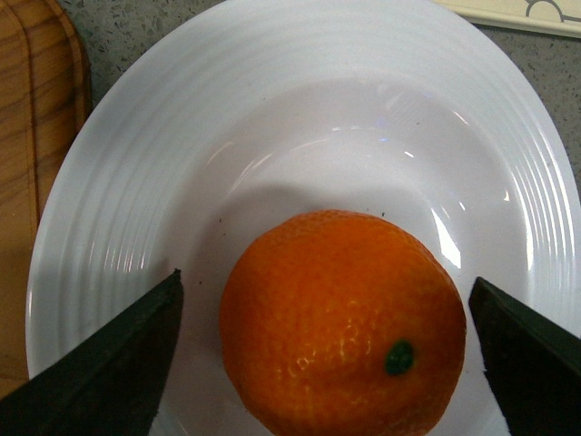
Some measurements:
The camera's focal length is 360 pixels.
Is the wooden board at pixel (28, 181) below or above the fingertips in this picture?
Above.
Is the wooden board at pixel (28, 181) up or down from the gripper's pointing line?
Up.
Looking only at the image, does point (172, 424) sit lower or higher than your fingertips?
Lower.
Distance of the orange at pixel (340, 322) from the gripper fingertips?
19 millimetres.
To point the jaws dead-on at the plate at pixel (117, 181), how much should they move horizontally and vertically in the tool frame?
58 millimetres to the left, 27 millimetres up.
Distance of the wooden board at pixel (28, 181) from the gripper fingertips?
95 millimetres.
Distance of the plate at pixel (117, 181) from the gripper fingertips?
65 millimetres.
